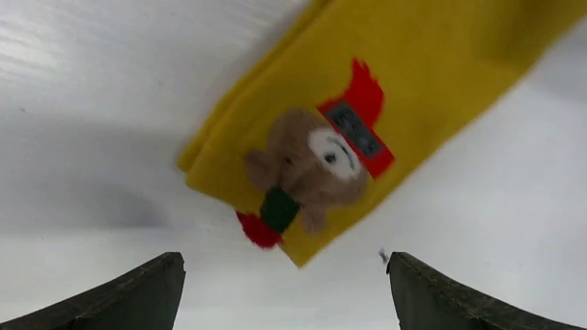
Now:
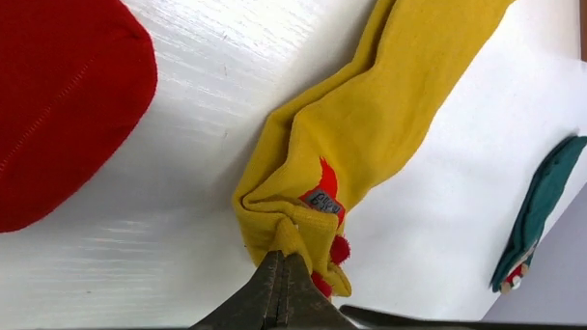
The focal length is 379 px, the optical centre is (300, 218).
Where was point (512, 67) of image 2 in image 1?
out of view
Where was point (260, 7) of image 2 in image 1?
out of view
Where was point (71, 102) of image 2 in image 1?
out of view
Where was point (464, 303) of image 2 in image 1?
out of view
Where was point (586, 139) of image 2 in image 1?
out of view
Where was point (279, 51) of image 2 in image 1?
out of view
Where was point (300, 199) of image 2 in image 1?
moved
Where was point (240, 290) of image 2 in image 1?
on the gripper
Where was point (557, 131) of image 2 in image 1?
out of view
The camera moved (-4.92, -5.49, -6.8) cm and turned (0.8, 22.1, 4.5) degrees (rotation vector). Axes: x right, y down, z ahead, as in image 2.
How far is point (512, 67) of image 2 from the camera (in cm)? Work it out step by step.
Same point in image 1: out of view, so can't triangulate
Depth by eye ~ 25.5 cm
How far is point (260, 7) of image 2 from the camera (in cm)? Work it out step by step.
Same point in image 1: out of view, so can't triangulate
Depth by eye ~ 12.8 cm
